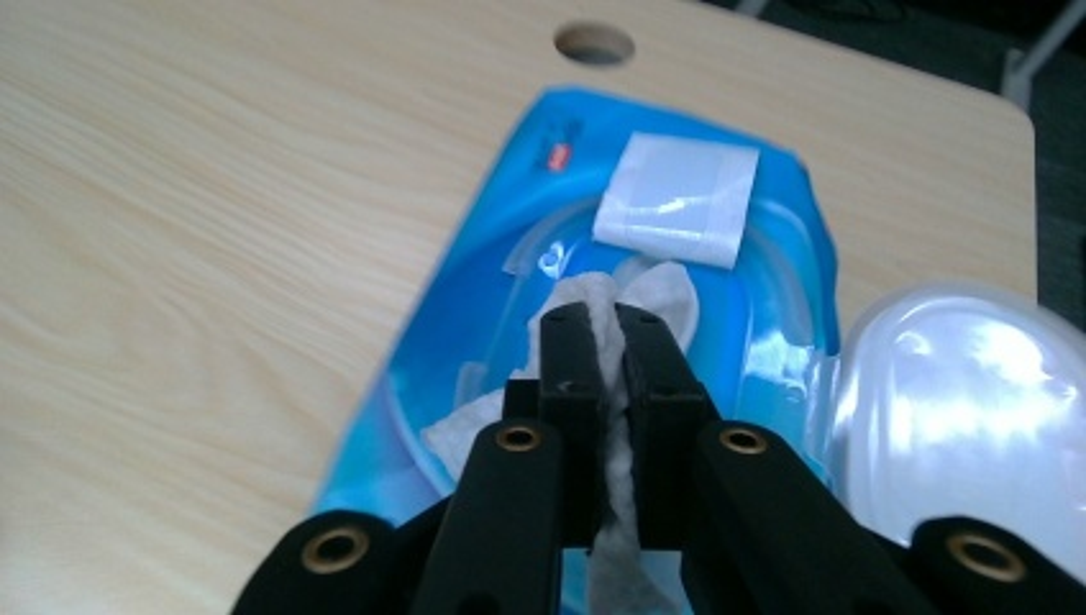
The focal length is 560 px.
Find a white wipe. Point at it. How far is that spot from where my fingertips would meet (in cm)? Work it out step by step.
Where the fingertips would meet: pixel (586, 340), depth ~ 11.2 cm
White wipe: pixel (677, 198), depth ~ 15.6 cm
Forward = object depth - fingertip depth = 15.6 - 11.2 = 4.4 cm
Right of the fingertips ~ 2.9 cm
Down from the fingertips ~ -3.7 cm
Distance = sqrt(forward**2 + right**2 + down**2) = sqrt(4.4**2 + 2.9**2 + (-3.7)**2) = 6.4 cm
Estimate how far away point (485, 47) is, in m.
0.321
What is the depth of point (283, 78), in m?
0.294
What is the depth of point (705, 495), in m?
0.065
